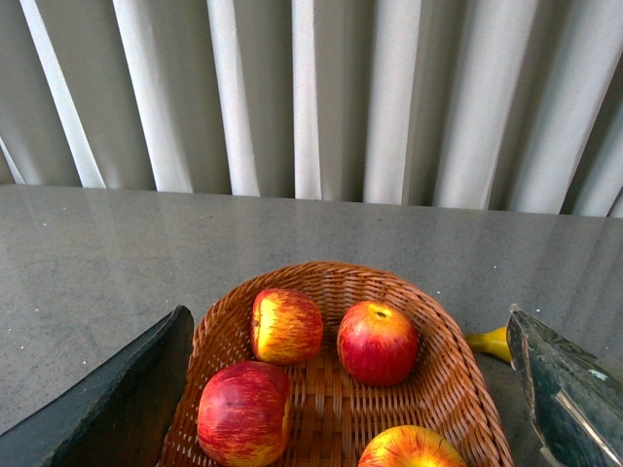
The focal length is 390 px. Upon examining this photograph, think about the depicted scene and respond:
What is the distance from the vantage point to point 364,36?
0.58 m

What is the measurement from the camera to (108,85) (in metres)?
0.66

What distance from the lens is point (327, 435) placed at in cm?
30.8

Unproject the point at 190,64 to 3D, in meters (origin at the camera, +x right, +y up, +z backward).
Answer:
(-0.198, 0.287, -0.634)

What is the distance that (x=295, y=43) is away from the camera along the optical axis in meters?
0.56

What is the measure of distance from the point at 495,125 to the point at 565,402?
0.60 m

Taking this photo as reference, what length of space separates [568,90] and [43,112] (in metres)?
0.89

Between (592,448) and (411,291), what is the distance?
310 millimetres

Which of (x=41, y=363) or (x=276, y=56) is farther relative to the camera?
(x=276, y=56)

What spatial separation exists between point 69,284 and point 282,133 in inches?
15.94

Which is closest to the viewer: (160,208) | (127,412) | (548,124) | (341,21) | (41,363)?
(127,412)

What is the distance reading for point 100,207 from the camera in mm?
699

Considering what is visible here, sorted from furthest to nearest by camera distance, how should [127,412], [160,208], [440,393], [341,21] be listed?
1. [160,208]
2. [341,21]
3. [440,393]
4. [127,412]

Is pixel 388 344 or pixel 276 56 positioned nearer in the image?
pixel 388 344

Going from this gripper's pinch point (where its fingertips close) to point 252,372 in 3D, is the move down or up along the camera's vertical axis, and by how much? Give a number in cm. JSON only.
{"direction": "down", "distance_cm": 7.3}

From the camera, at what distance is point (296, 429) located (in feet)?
1.03

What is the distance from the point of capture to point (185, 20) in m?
0.60

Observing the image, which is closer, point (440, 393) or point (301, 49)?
point (440, 393)

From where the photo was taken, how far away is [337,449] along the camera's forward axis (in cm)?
29.9

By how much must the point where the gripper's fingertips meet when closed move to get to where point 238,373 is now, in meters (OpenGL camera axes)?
(-0.059, -0.073, -0.170)

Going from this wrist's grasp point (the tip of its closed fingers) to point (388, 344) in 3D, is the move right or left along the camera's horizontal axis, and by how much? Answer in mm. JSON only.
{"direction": "right", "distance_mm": 56}

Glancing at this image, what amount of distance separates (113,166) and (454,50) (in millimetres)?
631

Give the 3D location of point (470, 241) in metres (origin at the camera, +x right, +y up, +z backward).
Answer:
(0.245, -0.004, -0.593)

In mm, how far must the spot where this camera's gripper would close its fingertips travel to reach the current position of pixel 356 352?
241

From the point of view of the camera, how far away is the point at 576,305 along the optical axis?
46.8cm

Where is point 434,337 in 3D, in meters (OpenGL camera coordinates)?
(0.110, -0.087, -0.344)

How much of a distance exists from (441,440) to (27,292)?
51.7cm
